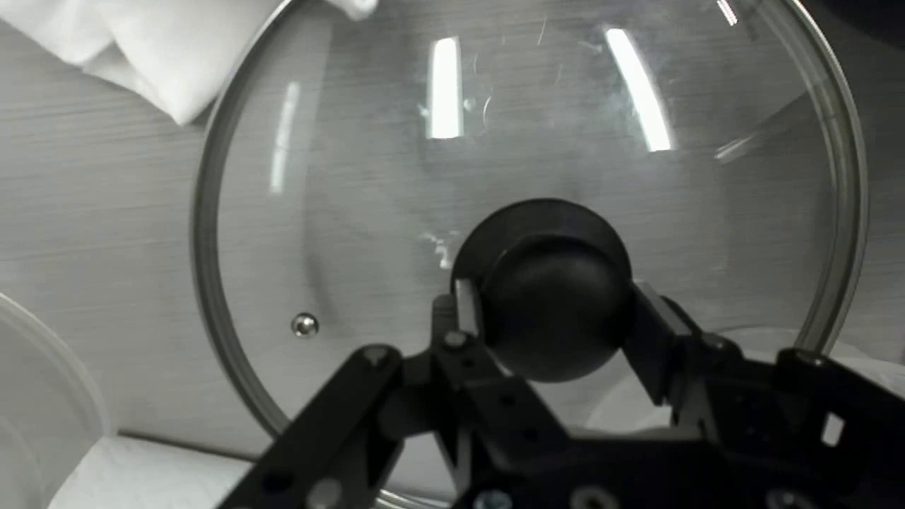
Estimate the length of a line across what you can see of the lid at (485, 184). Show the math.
True size: about 24.4 cm
Endpoints: (193, 230), (859, 127)
Size in pixels = sqrt((859 - 193)^2 + (230 - 127)^2) = 674 px
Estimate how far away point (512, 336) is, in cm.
15.4
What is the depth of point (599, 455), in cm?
8.9
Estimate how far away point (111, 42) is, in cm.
23.1
